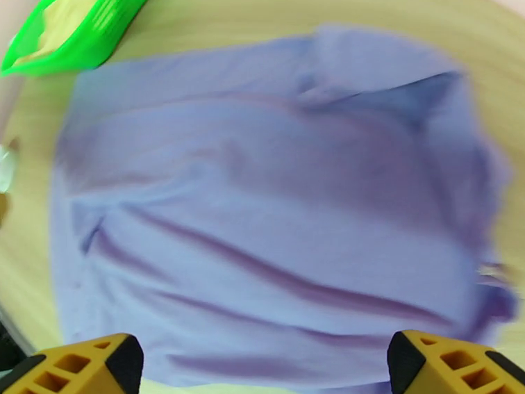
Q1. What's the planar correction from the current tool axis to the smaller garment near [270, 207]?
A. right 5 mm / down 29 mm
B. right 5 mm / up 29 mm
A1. A.

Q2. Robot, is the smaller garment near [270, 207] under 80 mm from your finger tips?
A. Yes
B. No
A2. B.

